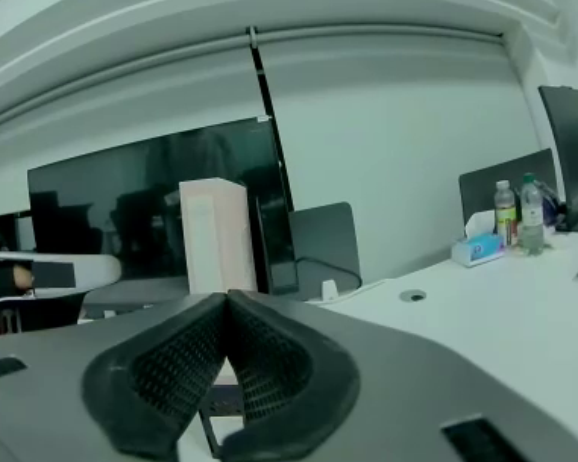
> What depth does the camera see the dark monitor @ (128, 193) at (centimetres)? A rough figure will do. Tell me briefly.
The dark monitor @ (128, 193) has a depth from the camera of 38 cm.
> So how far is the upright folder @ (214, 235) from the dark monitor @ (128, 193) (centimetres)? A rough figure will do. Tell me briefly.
The distance from the upright folder @ (214, 235) to the dark monitor @ (128, 193) is 32 cm.
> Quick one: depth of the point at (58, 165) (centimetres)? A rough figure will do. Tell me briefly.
The point at (58, 165) has a depth from the camera of 33 cm.
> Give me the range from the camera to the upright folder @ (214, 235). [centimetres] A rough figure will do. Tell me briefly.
In this image, the depth of the upright folder @ (214, 235) is roughly 19 cm.
